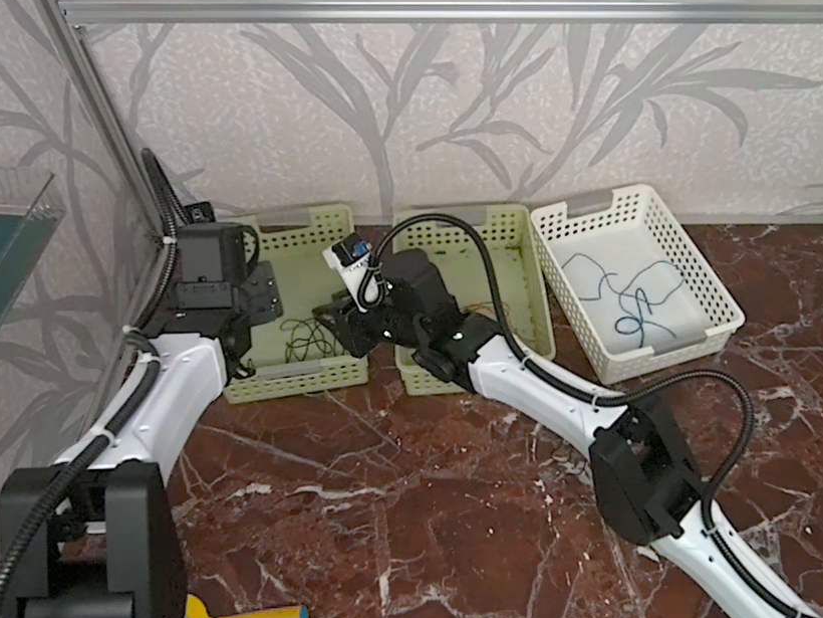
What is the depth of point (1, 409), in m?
0.889
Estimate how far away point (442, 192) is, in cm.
123.7
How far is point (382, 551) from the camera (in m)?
0.889
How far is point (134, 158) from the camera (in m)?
1.143
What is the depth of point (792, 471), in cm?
95.6
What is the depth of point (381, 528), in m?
0.905
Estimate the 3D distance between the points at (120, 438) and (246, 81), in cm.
70.4
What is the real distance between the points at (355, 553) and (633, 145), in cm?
73.1
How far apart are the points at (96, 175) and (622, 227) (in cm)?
81.8
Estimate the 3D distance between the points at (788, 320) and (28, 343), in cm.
105.4
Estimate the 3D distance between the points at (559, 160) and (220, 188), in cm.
56.3
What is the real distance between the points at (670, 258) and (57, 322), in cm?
89.1
